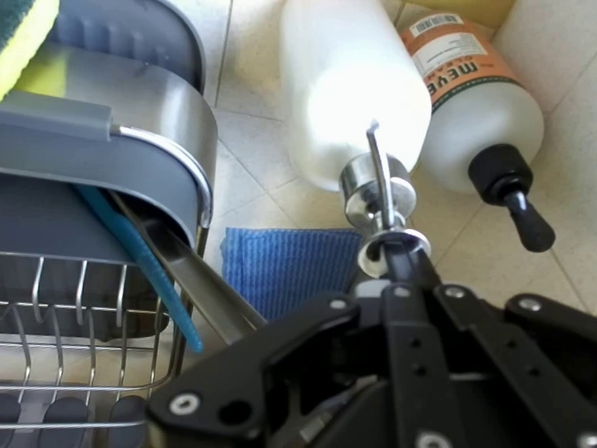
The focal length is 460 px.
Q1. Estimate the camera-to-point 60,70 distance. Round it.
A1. I'd estimate 0.23 m.

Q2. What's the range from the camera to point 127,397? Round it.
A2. I'd estimate 0.49 m.

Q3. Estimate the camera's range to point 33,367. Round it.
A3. 0.49 m from the camera.

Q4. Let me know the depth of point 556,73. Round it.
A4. 0.26 m from the camera.

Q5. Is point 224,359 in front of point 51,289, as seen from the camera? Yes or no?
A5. Yes.

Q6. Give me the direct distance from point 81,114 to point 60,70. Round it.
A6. roughly 0.04 m

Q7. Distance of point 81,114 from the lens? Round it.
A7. Close to 0.21 m.

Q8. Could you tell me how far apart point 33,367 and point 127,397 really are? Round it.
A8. 0.10 m

